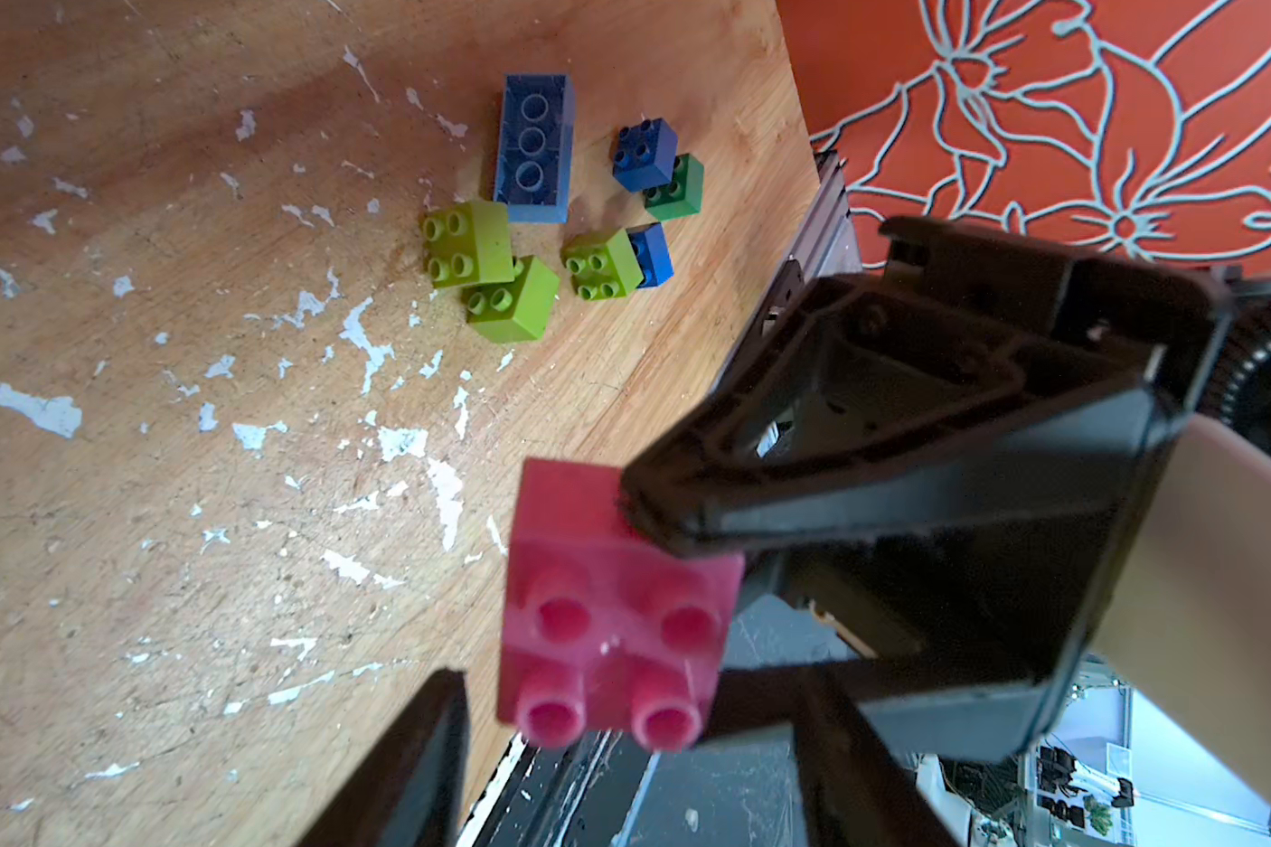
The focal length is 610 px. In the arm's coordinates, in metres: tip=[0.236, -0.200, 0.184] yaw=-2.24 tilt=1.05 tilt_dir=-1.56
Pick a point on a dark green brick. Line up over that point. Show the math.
Dark green brick: at (677, 186)
Going straight down, the gripper lands at: (627, 697)
Offset right in the image ≈ 0.238 m
Offset up in the image ≈ 0.181 m
Image right, in the arm's axes = (cos(yaw), sin(yaw)) = (cos(-2.24), sin(-2.24)) = (-0.620, -0.784)
Image up, in the arm's axes = (-sin(yaw), cos(yaw)) = (0.784, -0.620)
Move = offset right · image right + offset up · image up = 0.238 · (-0.620, -0.784) + 0.181 · (0.784, -0.620) = (-0.006, -0.299) m
Target = tip + move = (0.236, -0.200) + (-0.006, -0.299) = (0.230, -0.499) m
Length of the move = √((-0.006)² + (-0.299)²) = 0.299 m
Lined up before moving (within 0.02 m)? 0.299 ≥ 0.02, so no
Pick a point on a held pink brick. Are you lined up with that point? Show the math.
Held pink brick: at (612, 578)
Going straight down, the gripper lands at: (627, 697)
Offset right in the image ≈ -0.008 m
Offset up in the image ≈ 0.019 m
Image right, in the arm's axes = (cos(yaw), sin(yaw)) = (cos(-2.24), sin(-2.24)) = (-0.620, -0.784)
Image up, in the arm's axes = (-sin(yaw), cos(yaw)) = (0.784, -0.620)
Move = offset right · image right + offset up · image up = -0.008 · (-0.620, -0.784) + 0.019 · (0.784, -0.620) = (0.020, -0.006) m
Target = tip + move = (0.236, -0.200) + (0.020, -0.006) = (0.256, -0.206) m
Length of the move = √(0.020² + (-0.006)²) = 0.021 m
Lined up (within 0.02 m)? 0.021 ≥ 0.02, so no
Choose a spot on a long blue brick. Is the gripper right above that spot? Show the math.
Long blue brick: at (533, 148)
Going straight down, the gripper lands at: (627, 697)
Offset right in the image ≈ 0.121 m (measured in the arm's xy plane; from this camera angle, the point appears left of the landing spot)
Offset up in the image ≈ 0.166 m
Image right, in the arm's axes = (cos(yaw), sin(yaw)) = (cos(-2.24), sin(-2.24)) = (-0.620, -0.784)
Image up, in the arm's axes = (-sin(yaw), cos(yaw)) = (0.784, -0.620)
Move = offset right · image right + offset up · image up = 0.121 · (-0.620, -0.784) + 0.166 · (0.784, -0.620) = (0.055, -0.198) m
Target = tip + move = (0.236, -0.200) + (0.055, -0.198) = (0.291, -0.398) m
Length of the move = √(0.055² + (-0.198)²) = 0.205 m
Lined up (within 0.02 m)? 0.205 ≥ 0.02, so no
